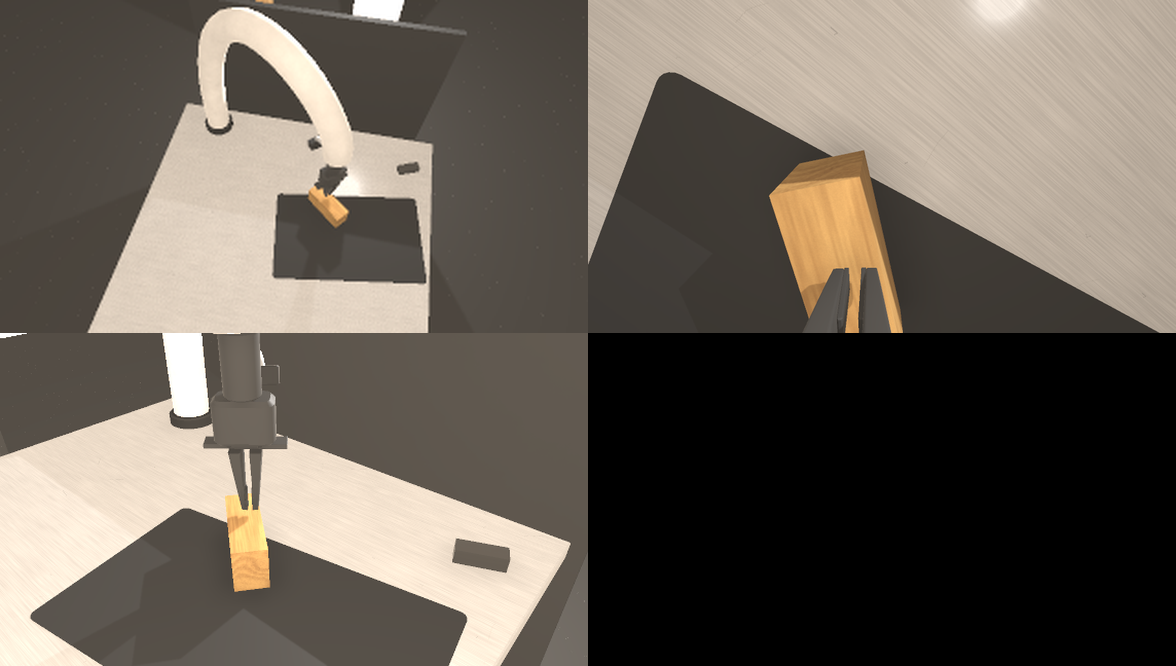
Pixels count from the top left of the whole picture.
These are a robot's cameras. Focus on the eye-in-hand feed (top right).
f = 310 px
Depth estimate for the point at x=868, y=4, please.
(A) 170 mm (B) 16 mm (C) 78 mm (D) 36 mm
(A)
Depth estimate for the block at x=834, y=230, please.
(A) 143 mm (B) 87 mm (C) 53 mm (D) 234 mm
(A)
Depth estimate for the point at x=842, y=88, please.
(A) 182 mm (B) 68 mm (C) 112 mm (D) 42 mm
(A)
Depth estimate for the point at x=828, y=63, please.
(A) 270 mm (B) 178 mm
(B)
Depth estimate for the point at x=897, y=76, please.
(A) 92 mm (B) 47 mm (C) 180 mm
(C)
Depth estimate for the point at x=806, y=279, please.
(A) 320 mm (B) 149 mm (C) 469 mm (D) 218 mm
(B)
